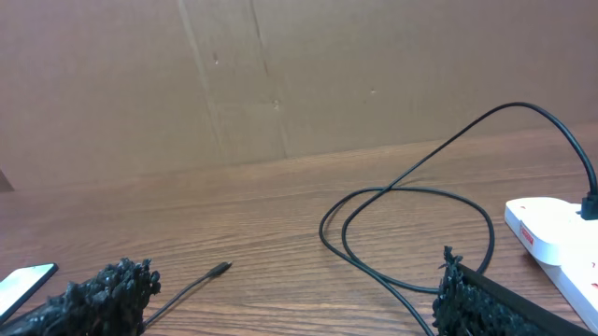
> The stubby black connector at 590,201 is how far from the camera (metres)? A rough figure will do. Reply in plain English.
From where the picture was taken, the stubby black connector at 590,201 is about 0.27 metres away.
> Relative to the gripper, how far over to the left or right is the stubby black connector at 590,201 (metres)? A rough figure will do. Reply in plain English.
Relative to the jaws, the side-to-side position of the stubby black connector at 590,201 is 0.26 metres to the right.
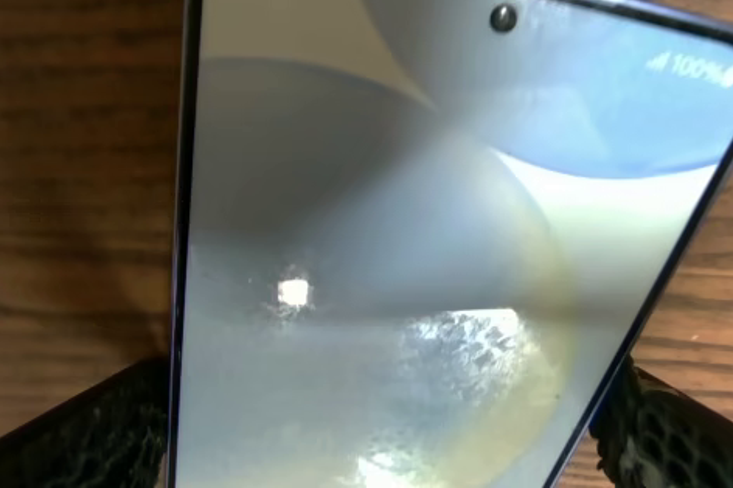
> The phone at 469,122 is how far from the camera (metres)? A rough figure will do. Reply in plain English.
From where the picture was taken, the phone is about 0.07 metres away.
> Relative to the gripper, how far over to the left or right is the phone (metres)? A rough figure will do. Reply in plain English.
Relative to the jaws, the side-to-side position of the phone is 0.01 metres to the right.
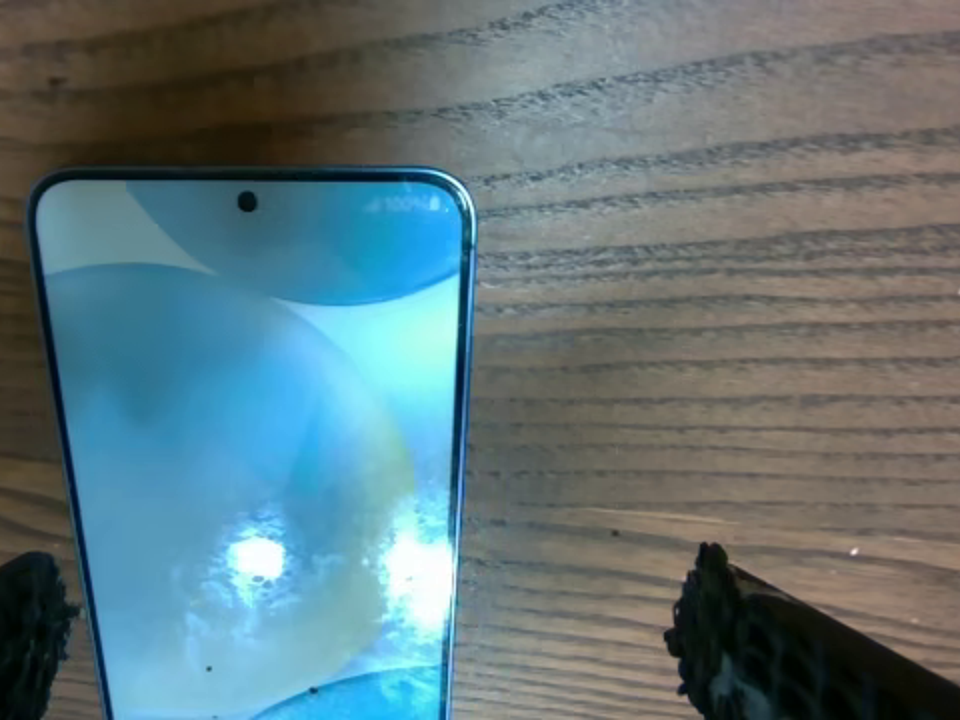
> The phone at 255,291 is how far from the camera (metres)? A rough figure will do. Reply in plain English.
From where the picture was taken, the phone is about 0.11 metres away.
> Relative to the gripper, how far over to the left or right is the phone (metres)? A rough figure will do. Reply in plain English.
Relative to the jaws, the side-to-side position of the phone is 0.02 metres to the left.
